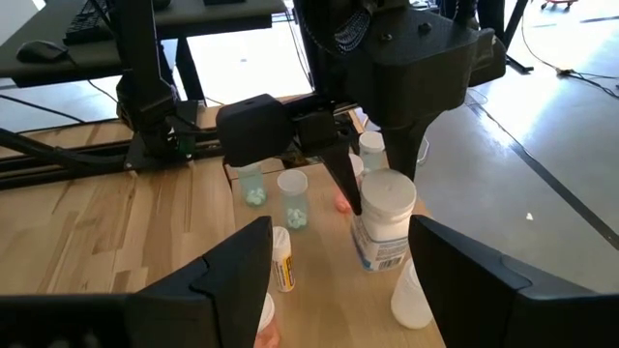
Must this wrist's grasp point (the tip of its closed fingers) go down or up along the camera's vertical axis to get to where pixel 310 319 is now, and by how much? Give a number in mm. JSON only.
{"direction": "down", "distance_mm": 97}

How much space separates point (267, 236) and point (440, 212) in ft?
5.198

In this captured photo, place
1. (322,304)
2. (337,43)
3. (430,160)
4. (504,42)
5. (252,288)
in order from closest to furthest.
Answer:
(252,288) < (337,43) < (322,304) < (430,160) < (504,42)

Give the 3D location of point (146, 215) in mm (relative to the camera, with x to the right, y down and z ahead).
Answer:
(-277, 65, 511)

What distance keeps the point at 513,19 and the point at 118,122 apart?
304.9 cm

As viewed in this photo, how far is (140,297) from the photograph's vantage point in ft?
0.126

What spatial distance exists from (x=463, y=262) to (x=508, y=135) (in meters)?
2.221

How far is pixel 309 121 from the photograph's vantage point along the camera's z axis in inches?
8.09

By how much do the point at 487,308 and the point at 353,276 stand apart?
21.9 centimetres

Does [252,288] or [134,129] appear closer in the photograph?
[252,288]

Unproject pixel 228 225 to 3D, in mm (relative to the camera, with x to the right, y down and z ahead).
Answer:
(-137, 80, 495)

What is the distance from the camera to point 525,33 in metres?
3.023

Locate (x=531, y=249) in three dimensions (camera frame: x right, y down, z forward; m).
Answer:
(0.961, 0.333, 1.385)

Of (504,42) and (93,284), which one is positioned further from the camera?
(504,42)

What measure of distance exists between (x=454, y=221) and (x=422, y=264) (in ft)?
5.094

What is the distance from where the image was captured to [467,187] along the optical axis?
1.653 meters

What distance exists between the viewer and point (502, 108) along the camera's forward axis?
7.054 feet

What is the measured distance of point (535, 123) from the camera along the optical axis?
2027mm

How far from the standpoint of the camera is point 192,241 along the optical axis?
47.5 cm

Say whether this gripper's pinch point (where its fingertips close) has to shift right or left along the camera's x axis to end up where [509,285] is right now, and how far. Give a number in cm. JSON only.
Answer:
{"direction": "right", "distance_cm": 2.7}

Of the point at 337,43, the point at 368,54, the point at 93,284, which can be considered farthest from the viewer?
the point at 93,284

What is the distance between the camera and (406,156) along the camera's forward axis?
0.232 m

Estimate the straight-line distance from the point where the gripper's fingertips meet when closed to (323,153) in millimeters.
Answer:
112

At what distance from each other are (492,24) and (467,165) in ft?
5.039

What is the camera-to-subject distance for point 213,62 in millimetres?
2717

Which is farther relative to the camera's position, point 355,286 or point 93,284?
point 93,284

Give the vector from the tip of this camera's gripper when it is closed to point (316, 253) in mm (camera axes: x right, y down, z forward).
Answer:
(-9, 55, 184)
